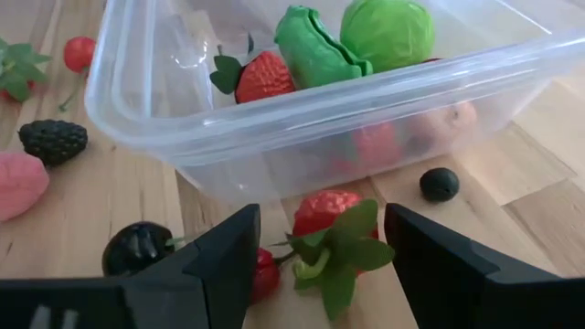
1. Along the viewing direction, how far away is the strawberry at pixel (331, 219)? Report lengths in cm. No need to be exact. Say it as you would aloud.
eleven centimetres
